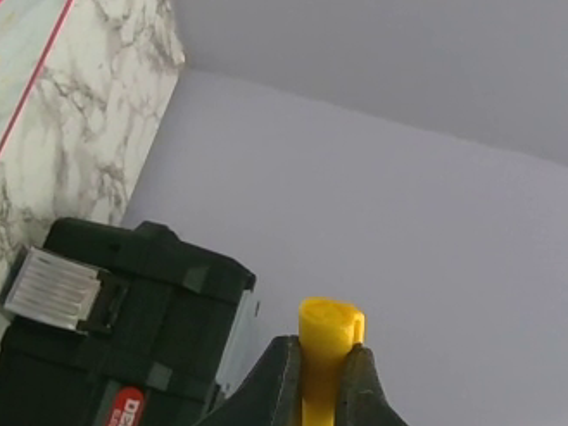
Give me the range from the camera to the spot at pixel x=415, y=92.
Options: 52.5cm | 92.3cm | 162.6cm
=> 92.3cm
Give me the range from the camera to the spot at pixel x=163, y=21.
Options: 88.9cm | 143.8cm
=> 88.9cm
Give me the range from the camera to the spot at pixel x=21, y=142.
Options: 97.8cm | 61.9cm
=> 61.9cm
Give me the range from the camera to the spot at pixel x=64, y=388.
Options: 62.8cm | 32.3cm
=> 62.8cm
